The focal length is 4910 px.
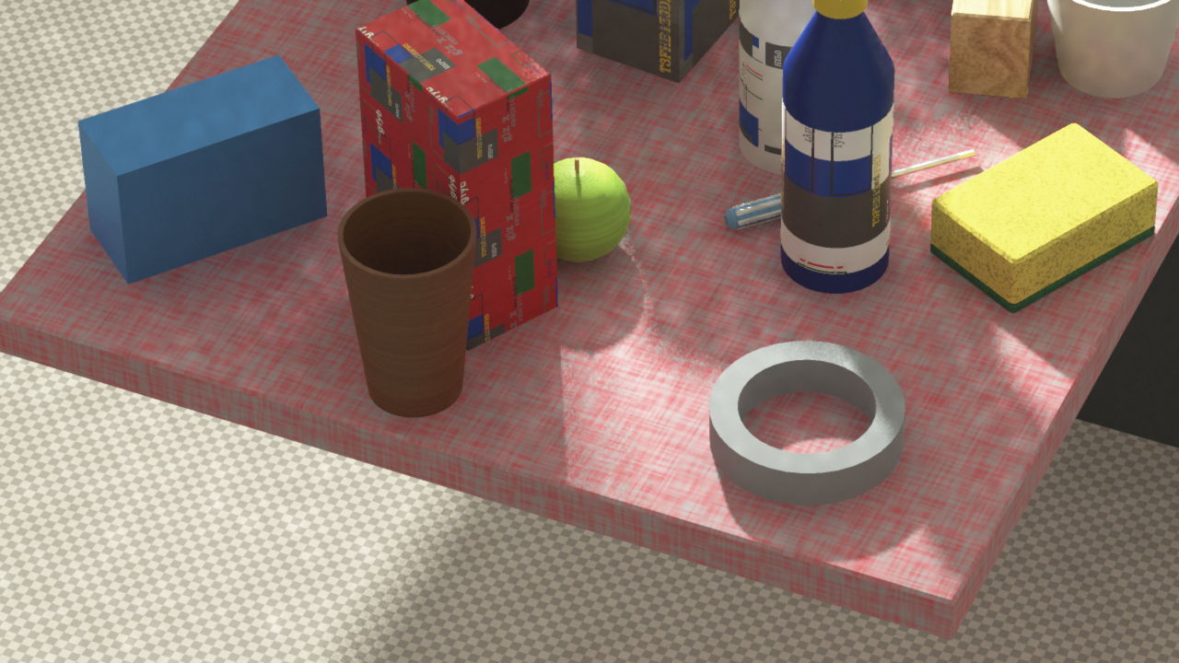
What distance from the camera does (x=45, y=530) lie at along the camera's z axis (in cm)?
387.8

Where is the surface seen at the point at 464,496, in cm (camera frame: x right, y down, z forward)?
(-9.9, 13.1, 389.9)

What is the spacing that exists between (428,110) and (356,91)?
269mm

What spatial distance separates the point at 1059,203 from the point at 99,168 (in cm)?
54.5

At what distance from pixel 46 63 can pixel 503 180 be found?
168.8cm

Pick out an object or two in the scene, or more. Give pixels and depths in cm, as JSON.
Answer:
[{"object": "box", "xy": [467, 145], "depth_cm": 266.2}]

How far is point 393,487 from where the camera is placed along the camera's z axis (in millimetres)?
3908

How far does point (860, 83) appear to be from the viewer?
8.844 feet

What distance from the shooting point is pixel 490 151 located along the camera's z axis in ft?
8.78

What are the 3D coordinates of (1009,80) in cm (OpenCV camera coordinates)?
(24.9, -14.9, 290.8)

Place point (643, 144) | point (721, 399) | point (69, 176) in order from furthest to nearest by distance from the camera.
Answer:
point (69, 176)
point (643, 144)
point (721, 399)

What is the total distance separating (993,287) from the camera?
2.78 m

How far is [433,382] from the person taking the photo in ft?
8.86

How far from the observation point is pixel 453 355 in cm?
269.6

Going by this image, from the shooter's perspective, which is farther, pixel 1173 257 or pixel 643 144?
pixel 1173 257

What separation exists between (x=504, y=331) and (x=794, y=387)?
170 millimetres

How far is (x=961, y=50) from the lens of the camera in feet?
9.51

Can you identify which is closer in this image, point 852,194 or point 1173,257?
point 852,194
